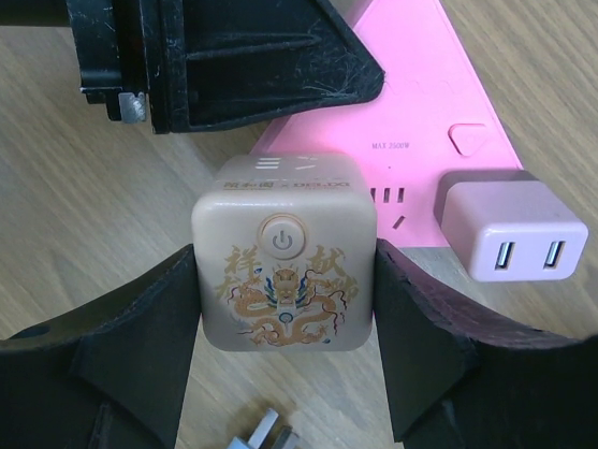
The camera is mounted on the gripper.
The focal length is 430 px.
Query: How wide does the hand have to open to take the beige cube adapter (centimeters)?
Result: ~5.3 centimetres
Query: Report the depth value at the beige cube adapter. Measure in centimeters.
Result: ~12.2 centimetres
